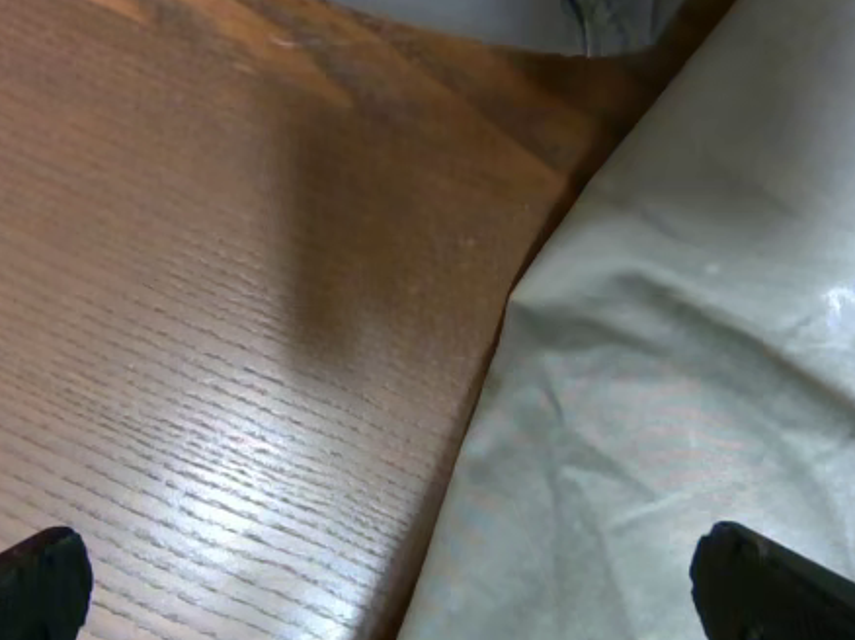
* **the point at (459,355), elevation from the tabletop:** 0 millimeters.
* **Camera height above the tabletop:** 182 millimeters.
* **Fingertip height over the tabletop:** 92 millimeters.
